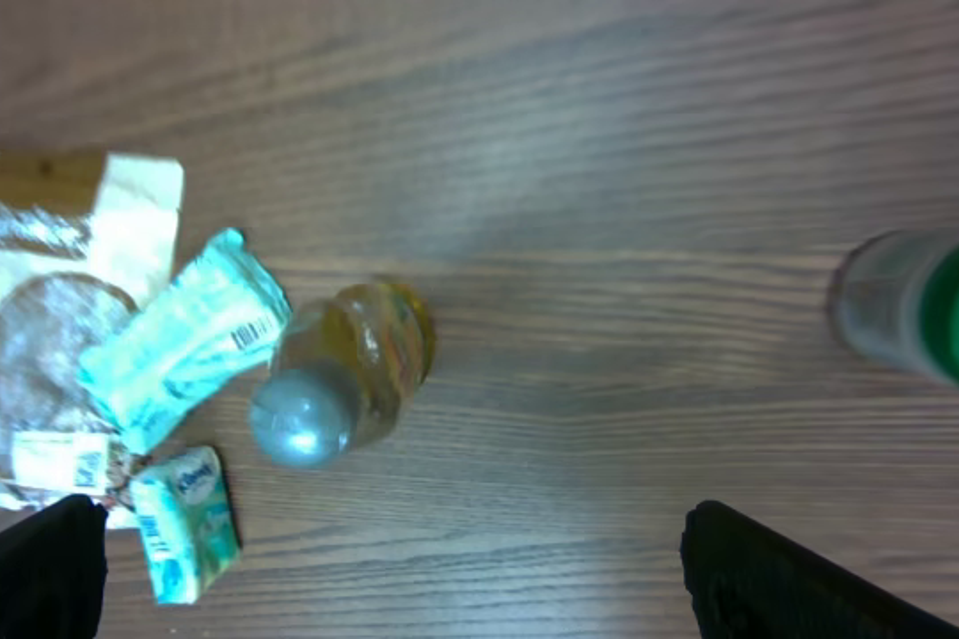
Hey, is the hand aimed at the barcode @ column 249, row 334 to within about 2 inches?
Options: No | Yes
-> No
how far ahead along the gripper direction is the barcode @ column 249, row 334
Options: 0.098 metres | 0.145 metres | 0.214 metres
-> 0.214 metres
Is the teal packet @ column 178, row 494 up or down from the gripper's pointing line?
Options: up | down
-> down
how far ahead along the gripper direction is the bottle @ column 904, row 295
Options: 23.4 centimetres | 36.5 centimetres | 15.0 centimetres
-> 15.0 centimetres
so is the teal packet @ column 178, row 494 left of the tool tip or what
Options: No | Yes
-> Yes
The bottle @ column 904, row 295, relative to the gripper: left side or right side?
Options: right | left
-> right
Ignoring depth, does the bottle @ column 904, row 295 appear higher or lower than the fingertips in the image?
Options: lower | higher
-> higher
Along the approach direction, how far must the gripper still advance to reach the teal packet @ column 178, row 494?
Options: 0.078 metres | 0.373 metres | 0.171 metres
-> 0.171 metres
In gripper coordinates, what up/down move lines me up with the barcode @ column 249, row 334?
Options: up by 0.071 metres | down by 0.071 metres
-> down by 0.071 metres
